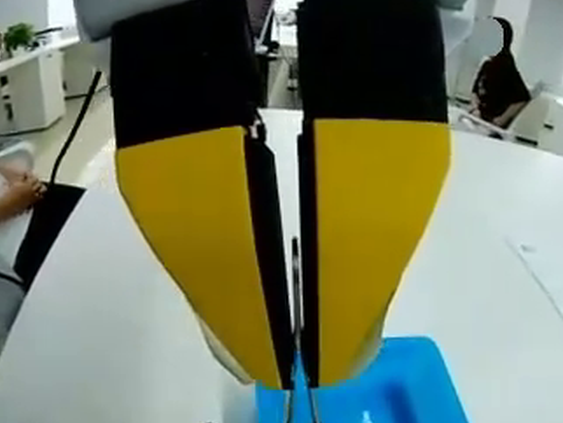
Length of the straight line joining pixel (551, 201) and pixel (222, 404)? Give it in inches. Around 26.8 in.
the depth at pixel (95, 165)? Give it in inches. The depth is 87.8 in.
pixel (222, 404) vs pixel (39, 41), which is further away Pixel (39, 41) is further.
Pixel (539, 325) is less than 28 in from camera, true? Yes.
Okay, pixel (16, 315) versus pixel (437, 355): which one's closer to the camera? Pixel (437, 355) is closest.
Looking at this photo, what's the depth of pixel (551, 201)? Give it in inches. Roughly 22.7 in from the viewpoint.
